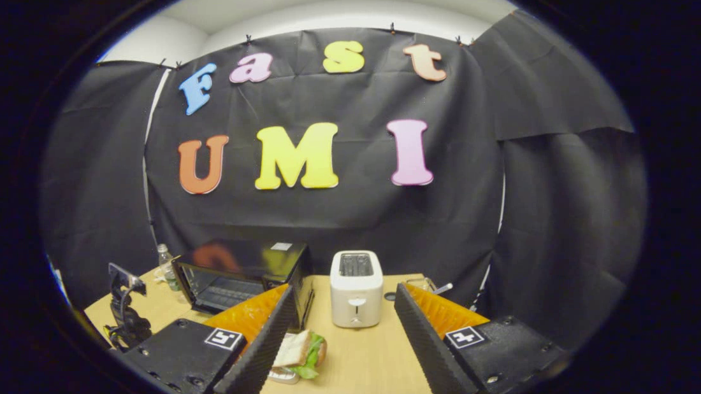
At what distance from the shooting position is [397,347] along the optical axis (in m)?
0.330

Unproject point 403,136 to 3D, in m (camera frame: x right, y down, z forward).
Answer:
(0.212, -0.272, 0.760)

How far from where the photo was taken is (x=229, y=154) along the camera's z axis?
2.566 feet

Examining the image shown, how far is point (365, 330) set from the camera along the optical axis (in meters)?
0.409

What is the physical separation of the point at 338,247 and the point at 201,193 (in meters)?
0.711

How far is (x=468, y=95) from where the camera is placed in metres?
0.725

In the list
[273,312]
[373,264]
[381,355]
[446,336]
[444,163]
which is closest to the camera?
[446,336]

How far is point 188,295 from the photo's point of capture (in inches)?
14.58

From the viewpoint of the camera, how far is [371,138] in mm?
771

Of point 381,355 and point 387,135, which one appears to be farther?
point 387,135

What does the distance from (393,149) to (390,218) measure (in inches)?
11.93

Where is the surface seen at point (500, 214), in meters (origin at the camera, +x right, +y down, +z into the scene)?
(0.709, 0.078, 0.767)

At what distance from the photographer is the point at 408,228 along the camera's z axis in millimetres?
792

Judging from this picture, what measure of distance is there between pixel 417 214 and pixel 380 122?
44.3 centimetres

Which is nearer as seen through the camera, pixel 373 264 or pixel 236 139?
pixel 373 264

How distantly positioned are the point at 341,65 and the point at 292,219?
0.807m

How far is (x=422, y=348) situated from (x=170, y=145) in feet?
4.259

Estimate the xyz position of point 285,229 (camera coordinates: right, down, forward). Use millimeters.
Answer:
(-267, 152, 808)

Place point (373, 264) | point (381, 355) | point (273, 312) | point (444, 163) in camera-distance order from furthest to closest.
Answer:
1. point (444, 163)
2. point (373, 264)
3. point (381, 355)
4. point (273, 312)

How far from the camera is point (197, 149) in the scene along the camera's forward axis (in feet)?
2.519

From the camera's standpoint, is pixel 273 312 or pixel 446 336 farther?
pixel 273 312

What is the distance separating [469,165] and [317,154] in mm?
643

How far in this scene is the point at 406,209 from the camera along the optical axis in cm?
78.6
